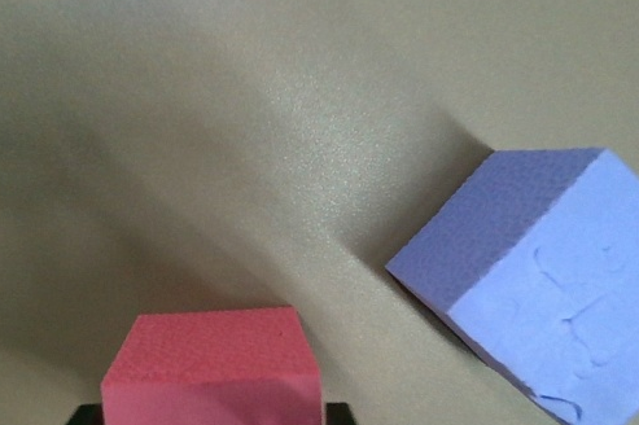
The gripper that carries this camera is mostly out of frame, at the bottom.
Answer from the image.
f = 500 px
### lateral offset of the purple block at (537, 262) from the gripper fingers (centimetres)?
right by 8.6

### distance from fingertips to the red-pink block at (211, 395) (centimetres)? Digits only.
3.4

